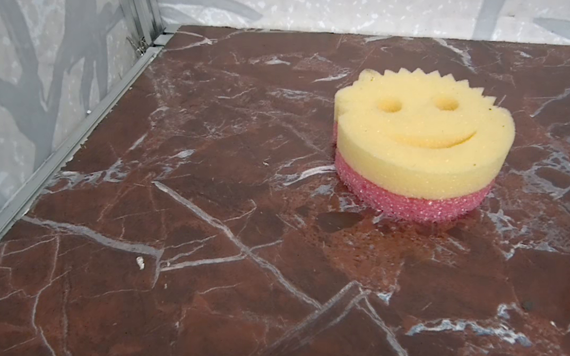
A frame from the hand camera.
How far does pixel (x=347, y=222) lie from the point of view of this shot, in cm? Number only.
22.2
Depth check: which is nearer the camera, pixel (x=118, y=26) or pixel (x=460, y=180)?
pixel (x=460, y=180)
Pixel (x=278, y=198) vs pixel (x=528, y=131): is the first one nearer the camera? True or false?
true
How far is pixel (x=185, y=323) from where the picture was taken, in cm? Number only.
17.9
